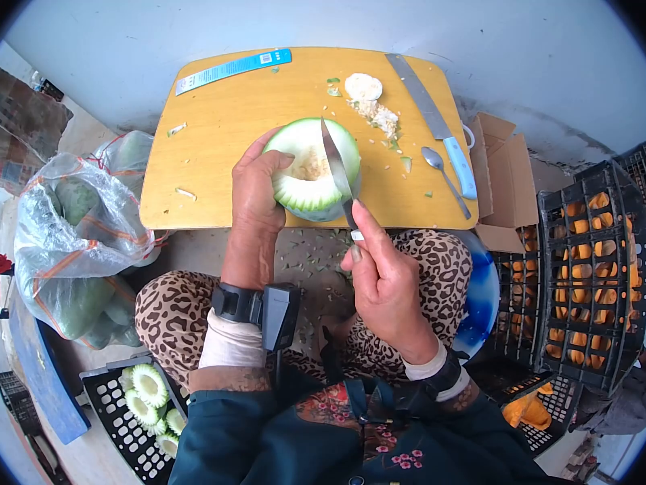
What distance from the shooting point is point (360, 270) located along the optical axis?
0.231 meters

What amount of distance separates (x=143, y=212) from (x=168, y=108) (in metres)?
0.219

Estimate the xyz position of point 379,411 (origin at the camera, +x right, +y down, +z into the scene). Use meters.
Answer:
(0.067, 0.195, 0.235)

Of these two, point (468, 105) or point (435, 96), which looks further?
point (468, 105)

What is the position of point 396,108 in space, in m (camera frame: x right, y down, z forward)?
(0.134, -0.244, 0.392)

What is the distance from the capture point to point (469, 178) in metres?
0.358

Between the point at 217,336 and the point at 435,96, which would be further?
the point at 435,96

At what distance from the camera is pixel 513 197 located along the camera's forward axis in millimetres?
505

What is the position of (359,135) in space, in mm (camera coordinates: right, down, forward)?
(61, -177, 382)

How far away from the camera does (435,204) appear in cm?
36.9

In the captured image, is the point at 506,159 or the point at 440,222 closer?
the point at 440,222

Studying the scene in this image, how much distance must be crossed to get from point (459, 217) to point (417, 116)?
7.80 inches

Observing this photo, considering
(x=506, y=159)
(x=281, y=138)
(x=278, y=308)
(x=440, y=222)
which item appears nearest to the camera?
(x=278, y=308)

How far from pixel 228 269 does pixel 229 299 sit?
32mm

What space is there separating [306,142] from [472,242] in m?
0.480

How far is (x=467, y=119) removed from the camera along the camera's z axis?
608 mm

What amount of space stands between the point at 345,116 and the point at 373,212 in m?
0.174

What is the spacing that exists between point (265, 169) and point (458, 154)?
0.330 metres

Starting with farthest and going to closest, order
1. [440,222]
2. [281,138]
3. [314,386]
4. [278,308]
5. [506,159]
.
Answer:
[506,159]
[440,222]
[314,386]
[281,138]
[278,308]

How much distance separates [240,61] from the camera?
39.1cm

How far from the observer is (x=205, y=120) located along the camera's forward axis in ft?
1.225

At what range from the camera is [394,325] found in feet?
0.695

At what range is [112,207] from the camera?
0.387 metres
